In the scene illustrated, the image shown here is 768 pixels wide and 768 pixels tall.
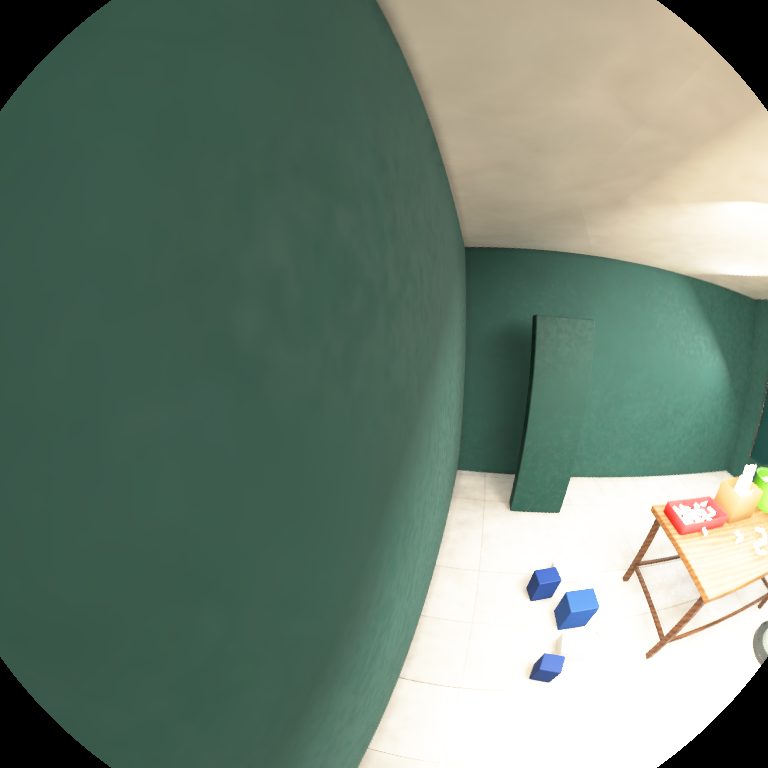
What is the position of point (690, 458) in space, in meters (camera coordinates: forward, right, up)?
(2.187, 4.290, -1.043)

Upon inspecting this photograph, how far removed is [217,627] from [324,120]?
0.437 m

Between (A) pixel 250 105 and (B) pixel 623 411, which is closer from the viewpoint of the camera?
(A) pixel 250 105

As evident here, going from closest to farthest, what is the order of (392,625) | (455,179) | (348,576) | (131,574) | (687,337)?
(131,574) → (348,576) → (392,625) → (455,179) → (687,337)

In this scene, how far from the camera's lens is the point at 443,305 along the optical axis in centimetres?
104.2

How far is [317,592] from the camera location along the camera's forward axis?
0.246 meters

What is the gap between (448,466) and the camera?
180.8 centimetres

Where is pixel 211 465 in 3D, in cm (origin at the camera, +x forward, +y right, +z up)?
(13.6, -9.8, -4.6)

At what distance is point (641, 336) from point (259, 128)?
3745 millimetres

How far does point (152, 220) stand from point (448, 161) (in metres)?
1.489

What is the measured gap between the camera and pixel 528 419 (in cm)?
224.2

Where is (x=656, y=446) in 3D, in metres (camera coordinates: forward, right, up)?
(2.400, 3.523, -0.808)

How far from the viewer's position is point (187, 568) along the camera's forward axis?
0.109m

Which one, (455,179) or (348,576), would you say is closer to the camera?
(348,576)

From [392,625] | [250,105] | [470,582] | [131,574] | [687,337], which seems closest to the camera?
[131,574]

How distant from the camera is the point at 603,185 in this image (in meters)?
0.942

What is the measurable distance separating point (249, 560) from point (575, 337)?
2.516m

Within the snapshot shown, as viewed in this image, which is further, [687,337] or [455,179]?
[687,337]

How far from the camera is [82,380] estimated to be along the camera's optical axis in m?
0.066

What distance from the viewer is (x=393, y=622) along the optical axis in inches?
25.16

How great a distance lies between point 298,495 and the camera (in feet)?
0.725

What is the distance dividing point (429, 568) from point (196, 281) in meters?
1.806

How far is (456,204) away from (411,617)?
2436 millimetres
